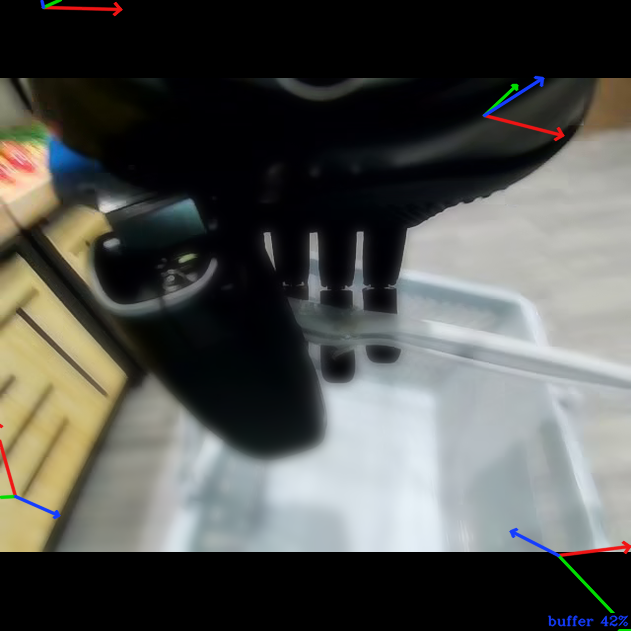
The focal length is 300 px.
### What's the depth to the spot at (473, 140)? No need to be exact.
Approximately 50 mm

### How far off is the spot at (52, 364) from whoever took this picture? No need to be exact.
Approximately 766 mm

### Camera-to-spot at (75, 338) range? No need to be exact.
Approximately 850 mm

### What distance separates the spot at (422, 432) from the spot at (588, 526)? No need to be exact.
Approximately 233 mm

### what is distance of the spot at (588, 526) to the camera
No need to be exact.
Approximately 189 mm

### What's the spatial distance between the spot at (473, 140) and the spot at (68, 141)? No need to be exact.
Approximately 66 mm

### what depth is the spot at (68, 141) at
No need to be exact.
Approximately 47 mm

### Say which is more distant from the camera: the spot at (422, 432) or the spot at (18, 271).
The spot at (18, 271)

